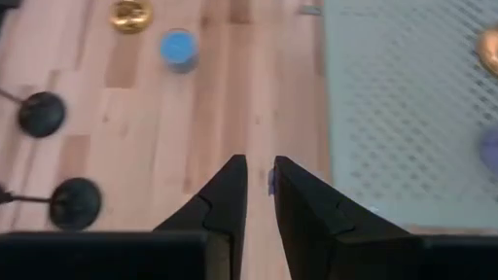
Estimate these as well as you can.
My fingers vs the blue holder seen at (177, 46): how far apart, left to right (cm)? 8.8 centimetres to the left.
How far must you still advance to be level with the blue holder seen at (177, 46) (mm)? 349 millimetres.
